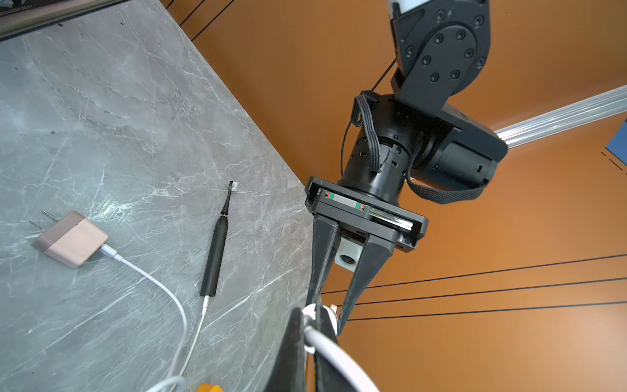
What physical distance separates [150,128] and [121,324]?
0.907ft

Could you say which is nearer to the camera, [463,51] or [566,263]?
[463,51]

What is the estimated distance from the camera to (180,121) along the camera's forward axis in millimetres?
431

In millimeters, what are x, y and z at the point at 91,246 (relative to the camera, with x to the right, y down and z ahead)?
(-256, 54, 258)

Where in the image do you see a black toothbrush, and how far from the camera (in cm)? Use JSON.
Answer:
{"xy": [214, 260], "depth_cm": 39.8}

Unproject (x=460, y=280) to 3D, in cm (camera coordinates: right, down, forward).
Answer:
(33.6, 18.0, 52.7)

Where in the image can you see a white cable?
[331,349]

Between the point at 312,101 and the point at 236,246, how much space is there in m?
0.417

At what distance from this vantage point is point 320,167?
2.638 ft

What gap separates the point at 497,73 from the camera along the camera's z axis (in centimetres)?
54.5

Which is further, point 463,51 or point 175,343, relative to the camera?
point 175,343

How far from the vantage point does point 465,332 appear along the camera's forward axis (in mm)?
472

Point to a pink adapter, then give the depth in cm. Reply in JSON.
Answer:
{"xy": [74, 239], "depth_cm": 24.8}

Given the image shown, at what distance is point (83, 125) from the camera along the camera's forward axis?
29.7 centimetres

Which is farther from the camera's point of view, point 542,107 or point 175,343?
point 542,107

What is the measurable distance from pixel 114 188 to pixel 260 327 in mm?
352

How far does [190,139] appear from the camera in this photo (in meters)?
0.440

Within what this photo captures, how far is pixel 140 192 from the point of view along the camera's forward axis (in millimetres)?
338

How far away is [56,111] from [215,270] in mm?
292

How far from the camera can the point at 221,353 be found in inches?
15.15
